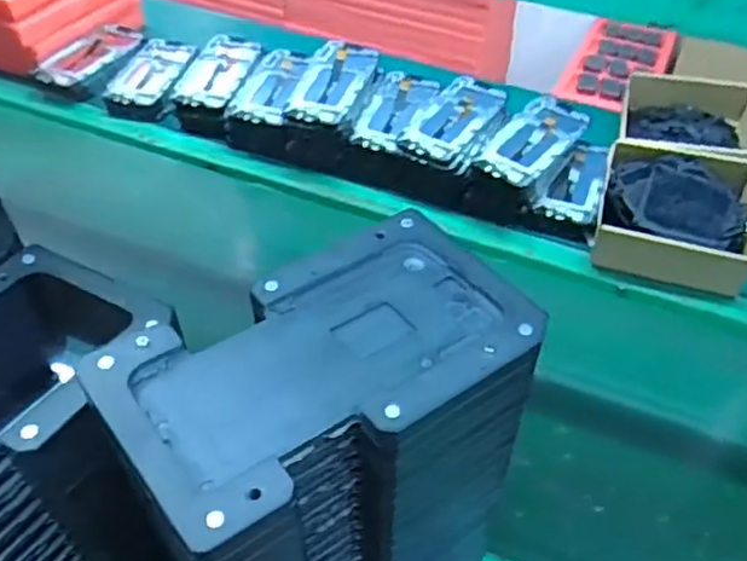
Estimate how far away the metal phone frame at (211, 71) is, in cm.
91.8
